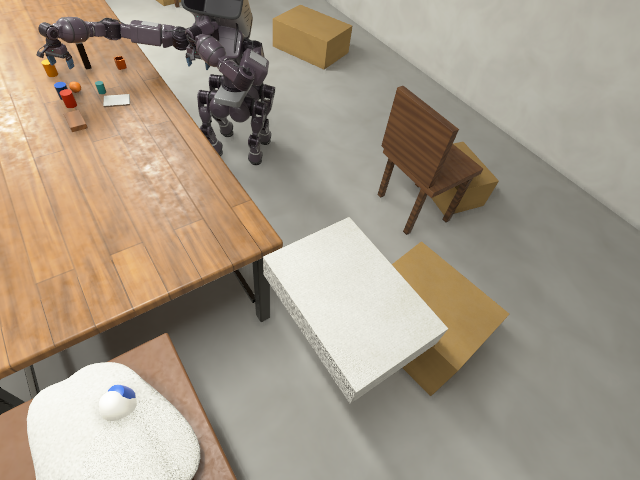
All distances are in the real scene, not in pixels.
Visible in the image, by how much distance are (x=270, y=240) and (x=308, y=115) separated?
7.419 ft

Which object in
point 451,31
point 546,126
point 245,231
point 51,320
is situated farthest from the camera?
point 451,31

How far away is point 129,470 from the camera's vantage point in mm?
1137

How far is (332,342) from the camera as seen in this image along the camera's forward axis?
4.761 feet

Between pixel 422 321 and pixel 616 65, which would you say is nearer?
pixel 422 321

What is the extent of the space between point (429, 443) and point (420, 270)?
913 millimetres

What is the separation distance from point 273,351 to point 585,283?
7.400 feet

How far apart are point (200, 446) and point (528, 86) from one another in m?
3.74

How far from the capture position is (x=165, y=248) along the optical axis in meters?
1.73

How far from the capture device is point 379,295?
1592mm

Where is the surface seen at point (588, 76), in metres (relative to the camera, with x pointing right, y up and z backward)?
(2.085, 1.270, -3.090)

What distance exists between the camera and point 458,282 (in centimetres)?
222.8

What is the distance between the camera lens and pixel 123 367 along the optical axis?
1366mm

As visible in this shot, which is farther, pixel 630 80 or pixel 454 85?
pixel 454 85

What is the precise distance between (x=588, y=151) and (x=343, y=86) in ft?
7.55

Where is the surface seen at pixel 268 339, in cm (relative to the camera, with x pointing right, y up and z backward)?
(-30.5, -59.0, -235.8)

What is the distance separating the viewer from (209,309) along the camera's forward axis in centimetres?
243.8

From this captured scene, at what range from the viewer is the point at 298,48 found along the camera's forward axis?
14.006 ft

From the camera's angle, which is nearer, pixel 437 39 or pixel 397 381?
pixel 397 381

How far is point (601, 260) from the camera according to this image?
298.9cm

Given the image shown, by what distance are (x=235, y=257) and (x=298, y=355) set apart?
870 millimetres

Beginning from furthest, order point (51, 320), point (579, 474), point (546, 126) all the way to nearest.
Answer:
point (546, 126)
point (579, 474)
point (51, 320)

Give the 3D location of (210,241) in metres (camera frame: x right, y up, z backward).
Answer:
(-0.487, -0.007, -1.770)
